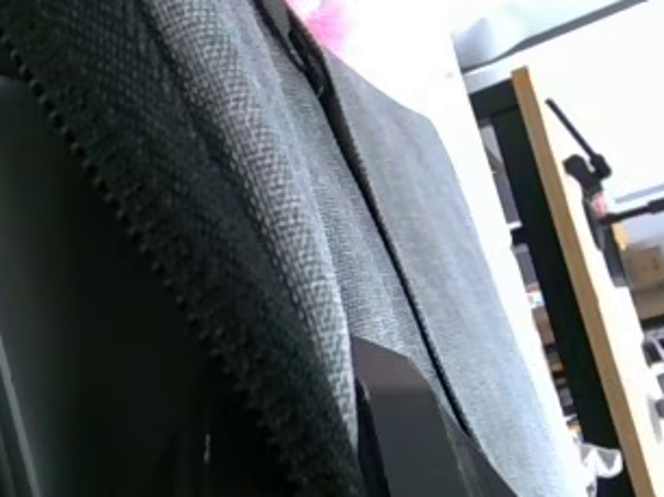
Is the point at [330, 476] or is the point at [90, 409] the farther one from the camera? The point at [90, 409].
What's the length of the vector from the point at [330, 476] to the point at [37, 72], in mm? ~41 millimetres.
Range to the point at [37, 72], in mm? ~71 millimetres.
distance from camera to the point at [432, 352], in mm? ~164 millimetres.
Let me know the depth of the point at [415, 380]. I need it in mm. ~80 millimetres.
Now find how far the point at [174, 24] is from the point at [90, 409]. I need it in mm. ~40 millimetres.
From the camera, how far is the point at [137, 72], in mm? ~71 millimetres.
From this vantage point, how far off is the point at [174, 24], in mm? ~75 millimetres.
